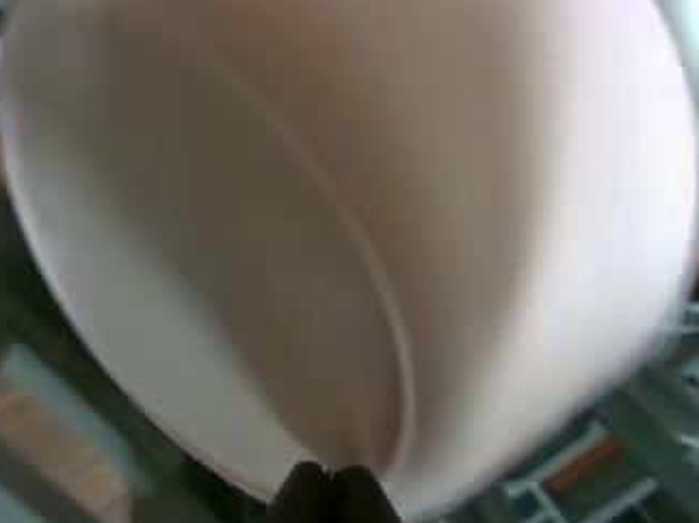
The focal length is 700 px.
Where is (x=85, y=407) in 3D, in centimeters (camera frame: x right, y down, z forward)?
(-5.9, 3.3, 15.6)

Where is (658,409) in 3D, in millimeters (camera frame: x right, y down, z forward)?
(74, 36, 172)

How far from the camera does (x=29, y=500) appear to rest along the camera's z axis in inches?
4.71

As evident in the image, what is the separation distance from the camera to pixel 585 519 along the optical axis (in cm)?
27.9

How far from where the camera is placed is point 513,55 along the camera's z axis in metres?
0.093

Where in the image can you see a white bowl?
(336, 184)

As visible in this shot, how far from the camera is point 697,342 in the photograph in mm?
263

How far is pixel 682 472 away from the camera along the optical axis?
212 mm

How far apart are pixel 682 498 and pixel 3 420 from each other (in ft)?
0.683

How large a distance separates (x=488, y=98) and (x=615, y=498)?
232 millimetres

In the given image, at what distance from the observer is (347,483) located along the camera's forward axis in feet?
0.280

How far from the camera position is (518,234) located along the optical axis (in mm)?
96

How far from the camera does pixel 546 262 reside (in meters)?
0.097
